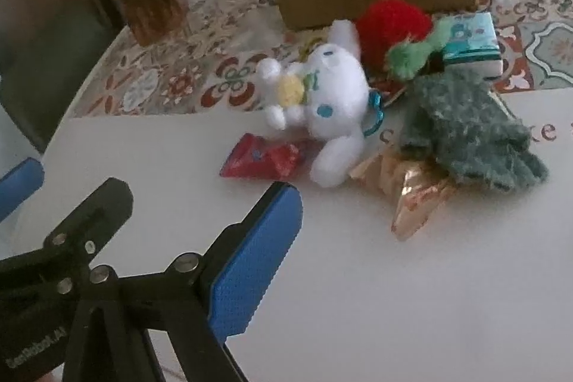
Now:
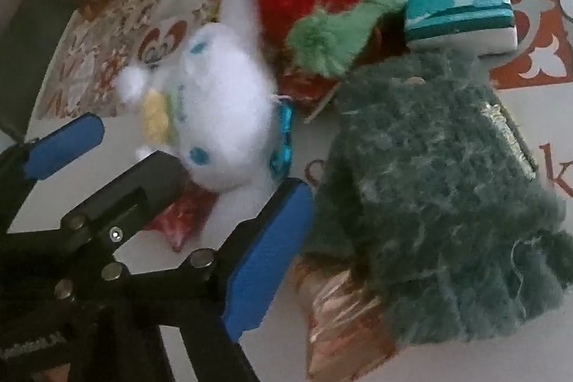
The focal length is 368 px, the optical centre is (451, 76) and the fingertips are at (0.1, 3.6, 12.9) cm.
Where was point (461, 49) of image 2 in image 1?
[473, 71]
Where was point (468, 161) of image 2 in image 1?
[484, 109]
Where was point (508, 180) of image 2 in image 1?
[504, 119]
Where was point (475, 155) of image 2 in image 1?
[487, 108]
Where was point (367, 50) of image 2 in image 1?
[424, 68]
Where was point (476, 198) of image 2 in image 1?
[489, 122]
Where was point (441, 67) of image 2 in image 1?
[464, 77]
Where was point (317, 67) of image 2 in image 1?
[400, 72]
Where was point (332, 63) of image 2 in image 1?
[408, 71]
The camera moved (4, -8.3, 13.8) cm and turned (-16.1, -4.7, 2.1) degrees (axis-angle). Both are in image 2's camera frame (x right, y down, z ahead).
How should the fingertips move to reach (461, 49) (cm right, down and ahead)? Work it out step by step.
Match in image 1: (473, 71)
Lens distortion: small
Corrected for the turn = (473, 71) rotated by (16.1, 4.7, -2.1) degrees = (503, -38)
Disparity in y = -38 - 49 = -87 px
Pixels from centre = -38 - 76 = -114 px
Depth = (focal length × move down - pixels from centre × move ahead) / disparity = (368 × (-8.3) - (-114) × 13.8) / (-87) = (-3054.4 - (-1573.2)) / (-87) = -1481.2 / (-87) = 17.0 cm
Right of the camera = (x - centre x) × depth / focal length = (461 - 451) × 17.0 / 368 = 0.5 cm
Down from the camera = (y - centre y) × depth / focal length = (49 - 76) × 17.0 / 368 = -1.2 cm
From the fingertips = (right, down, depth) - fingertips = (0.5, -1.2, 17.0) - (0.1, 3.6, 12.9) = (0.4, -4.8, 4.1) cm
Is that point where the fingertips would close? no
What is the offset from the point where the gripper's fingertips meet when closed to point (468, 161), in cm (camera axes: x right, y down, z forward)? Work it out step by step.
Match in image 1: (484, 109)
Lens distortion: small
Corrected for the turn = (484, 109) rotated by (16.1, 4.7, -2.1) degrees = (515, 3)
Disparity in y = 3 - 161 = -158 px
Pixels from centre = 3 - 76 = -73 px
Depth = (focal length × move down - pixels from centre × move ahead) / disparity = (368 × (-8.3) - (-73) × 13.8) / (-158) = (-3054.4 - (-1007.4)) / (-158) = -2047 / (-158) = 13.0 cm
Right of the camera = (x - centre x) × depth / focal length = (468 - 451) × 13.0 / 368 = 0.6 cm
Down from the camera = (y - centre y) × depth / focal length = (161 - 76) × 13.0 / 368 = 3.0 cm
From the fingertips = (right, down, depth) - fingertips = (0.6, 3.0, 13.0) - (0.1, 3.6, 12.9) = (0.5, -0.6, 0.1) cm
Is that point where the fingertips would close? yes
